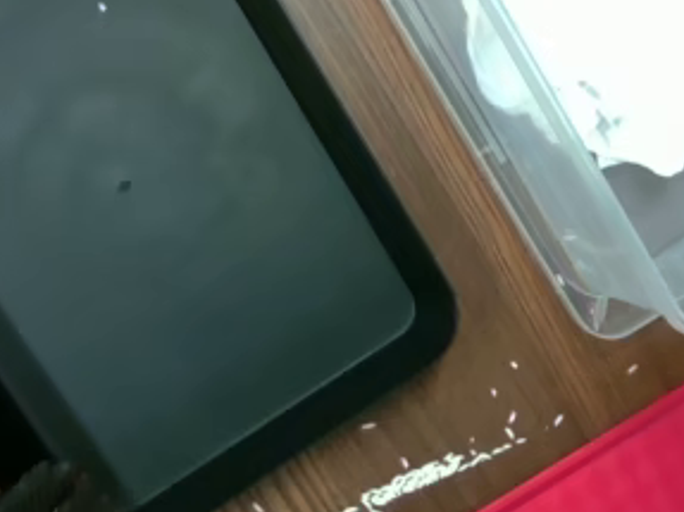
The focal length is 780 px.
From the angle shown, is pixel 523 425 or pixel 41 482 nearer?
pixel 41 482

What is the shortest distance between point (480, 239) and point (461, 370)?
2.54 inches

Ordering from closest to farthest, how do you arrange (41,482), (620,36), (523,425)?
(41,482) → (620,36) → (523,425)

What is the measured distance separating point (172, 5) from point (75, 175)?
84 mm

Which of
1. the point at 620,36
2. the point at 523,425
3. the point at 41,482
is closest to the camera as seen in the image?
the point at 41,482

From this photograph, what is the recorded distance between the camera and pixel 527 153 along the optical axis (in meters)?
0.358

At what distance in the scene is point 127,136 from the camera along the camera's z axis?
35.2 centimetres

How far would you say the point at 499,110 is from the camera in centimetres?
35.9

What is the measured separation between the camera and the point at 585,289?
0.379 metres

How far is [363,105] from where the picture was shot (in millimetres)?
365

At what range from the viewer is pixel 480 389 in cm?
37.6

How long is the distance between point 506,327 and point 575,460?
0.253 ft

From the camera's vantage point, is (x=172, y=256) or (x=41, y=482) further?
(x=172, y=256)

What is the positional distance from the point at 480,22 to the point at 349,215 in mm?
106

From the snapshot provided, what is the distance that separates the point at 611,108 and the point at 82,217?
0.795ft

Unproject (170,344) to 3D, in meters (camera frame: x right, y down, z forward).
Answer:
(-0.073, 0.038, 0.356)

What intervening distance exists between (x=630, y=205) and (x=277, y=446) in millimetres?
207

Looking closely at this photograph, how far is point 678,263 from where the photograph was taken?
1.255 feet

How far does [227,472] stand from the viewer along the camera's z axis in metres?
0.357

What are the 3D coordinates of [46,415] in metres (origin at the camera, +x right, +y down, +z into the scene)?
(-0.121, 0.066, 0.351)

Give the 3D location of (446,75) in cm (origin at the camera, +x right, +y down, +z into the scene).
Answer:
(5.1, -8.7, 36.7)

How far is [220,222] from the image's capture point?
14.08 inches

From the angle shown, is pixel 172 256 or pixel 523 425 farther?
pixel 523 425
